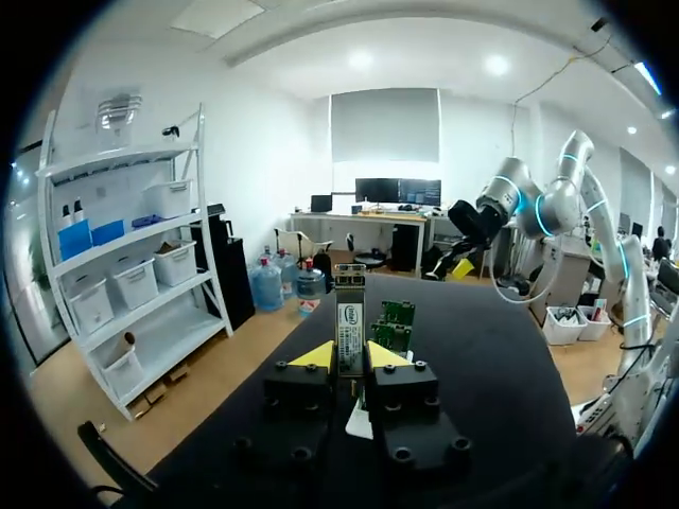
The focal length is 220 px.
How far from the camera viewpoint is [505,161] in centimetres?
43.0

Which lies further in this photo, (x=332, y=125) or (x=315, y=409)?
(x=332, y=125)

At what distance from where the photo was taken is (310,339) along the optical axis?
51.8cm

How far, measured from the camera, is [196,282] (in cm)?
122.9

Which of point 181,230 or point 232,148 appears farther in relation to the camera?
point 232,148

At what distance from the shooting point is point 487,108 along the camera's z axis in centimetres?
212.3

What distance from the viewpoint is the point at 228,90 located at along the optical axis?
59.74 inches

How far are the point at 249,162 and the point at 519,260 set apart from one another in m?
3.244

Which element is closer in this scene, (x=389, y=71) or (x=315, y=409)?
(x=315, y=409)

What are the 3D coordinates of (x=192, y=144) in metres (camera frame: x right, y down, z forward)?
(-1.021, -0.743, 1.035)

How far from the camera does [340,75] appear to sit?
2.101m

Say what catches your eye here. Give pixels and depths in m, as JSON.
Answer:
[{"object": "silver optical module", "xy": [349, 330], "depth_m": 0.104}, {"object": "cards", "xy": [397, 316], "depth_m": 0.400}]

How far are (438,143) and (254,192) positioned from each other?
2.439 m

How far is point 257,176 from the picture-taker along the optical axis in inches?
88.06

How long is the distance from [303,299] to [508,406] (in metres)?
1.746

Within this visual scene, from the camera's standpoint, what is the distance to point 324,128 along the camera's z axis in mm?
3070

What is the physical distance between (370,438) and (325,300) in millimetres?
474

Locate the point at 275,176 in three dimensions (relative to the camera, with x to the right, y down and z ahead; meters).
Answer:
(-0.924, -1.022, 2.515)
